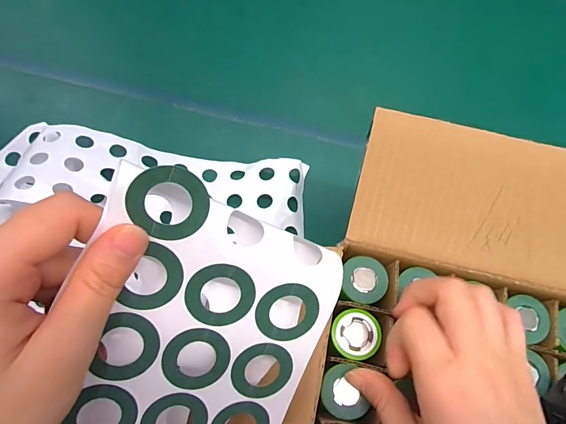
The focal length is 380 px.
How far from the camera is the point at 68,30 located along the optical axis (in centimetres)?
51.2

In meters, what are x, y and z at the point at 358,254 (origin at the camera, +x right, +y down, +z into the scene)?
(0.052, 0.030, 0.264)

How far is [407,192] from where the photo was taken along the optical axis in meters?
0.263

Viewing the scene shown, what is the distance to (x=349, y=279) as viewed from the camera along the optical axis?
0.256 metres

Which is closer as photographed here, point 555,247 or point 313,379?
point 313,379

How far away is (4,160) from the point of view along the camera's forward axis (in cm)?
43.7

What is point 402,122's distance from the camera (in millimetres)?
270

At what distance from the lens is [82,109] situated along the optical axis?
468 millimetres

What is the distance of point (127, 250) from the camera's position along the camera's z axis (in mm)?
145

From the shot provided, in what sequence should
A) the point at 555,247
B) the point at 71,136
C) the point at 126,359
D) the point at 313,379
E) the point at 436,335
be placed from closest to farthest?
the point at 126,359
the point at 436,335
the point at 313,379
the point at 555,247
the point at 71,136

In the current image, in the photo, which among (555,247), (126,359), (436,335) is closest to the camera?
(126,359)

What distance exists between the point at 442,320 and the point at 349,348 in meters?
0.065

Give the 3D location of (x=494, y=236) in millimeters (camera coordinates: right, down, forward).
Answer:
(141, 17, 257)

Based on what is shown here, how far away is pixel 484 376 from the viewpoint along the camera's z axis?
0.599ft

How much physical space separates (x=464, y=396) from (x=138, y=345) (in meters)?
0.154

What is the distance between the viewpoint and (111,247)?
0.141 meters

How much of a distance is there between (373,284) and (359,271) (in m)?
0.013

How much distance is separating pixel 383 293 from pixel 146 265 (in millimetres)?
159

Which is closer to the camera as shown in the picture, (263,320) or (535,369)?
(263,320)

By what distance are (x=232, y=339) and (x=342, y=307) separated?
0.095 metres

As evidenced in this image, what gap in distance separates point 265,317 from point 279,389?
1.71 inches

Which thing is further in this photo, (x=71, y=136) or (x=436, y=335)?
(x=71, y=136)

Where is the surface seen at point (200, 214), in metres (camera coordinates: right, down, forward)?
(-0.034, 0.002, 0.157)
